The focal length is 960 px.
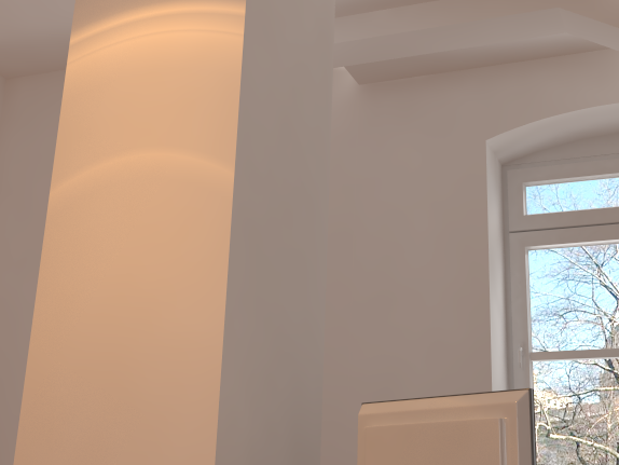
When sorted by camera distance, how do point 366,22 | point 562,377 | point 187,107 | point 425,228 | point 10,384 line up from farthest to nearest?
point 562,377
point 10,384
point 425,228
point 366,22
point 187,107

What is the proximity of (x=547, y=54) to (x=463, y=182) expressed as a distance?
2.41 feet

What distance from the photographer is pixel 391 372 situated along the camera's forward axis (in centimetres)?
439

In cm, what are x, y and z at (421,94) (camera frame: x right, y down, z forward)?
(56, -69, 474)

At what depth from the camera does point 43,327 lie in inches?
111

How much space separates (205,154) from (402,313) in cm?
192

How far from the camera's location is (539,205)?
651 centimetres

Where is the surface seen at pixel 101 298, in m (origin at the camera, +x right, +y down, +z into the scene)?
(-0.59, 0.19, 2.77)

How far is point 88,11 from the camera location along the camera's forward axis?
10.2 feet

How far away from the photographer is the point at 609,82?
4.36 meters

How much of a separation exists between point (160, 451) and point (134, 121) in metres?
0.99

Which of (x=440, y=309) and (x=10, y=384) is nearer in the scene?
(x=440, y=309)

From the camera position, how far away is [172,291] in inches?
106

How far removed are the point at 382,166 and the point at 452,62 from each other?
61 cm

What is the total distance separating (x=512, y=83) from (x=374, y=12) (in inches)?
32.5

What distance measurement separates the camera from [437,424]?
7.71 feet

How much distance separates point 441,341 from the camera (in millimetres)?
4333

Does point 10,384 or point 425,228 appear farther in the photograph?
point 10,384

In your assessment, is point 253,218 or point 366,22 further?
point 366,22

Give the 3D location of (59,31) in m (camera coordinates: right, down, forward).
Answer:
(-1.36, -1.10, 5.28)

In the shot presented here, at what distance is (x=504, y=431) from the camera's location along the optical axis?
223cm

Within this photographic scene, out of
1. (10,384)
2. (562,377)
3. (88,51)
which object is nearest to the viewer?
(88,51)

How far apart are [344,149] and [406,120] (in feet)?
1.14
